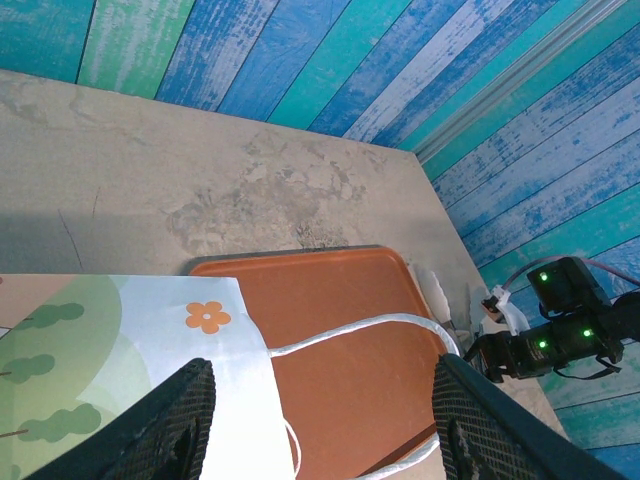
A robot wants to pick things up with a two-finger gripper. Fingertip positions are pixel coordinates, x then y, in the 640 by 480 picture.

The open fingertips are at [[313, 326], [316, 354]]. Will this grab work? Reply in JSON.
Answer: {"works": true}

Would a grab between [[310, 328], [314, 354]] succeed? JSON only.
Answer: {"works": true}

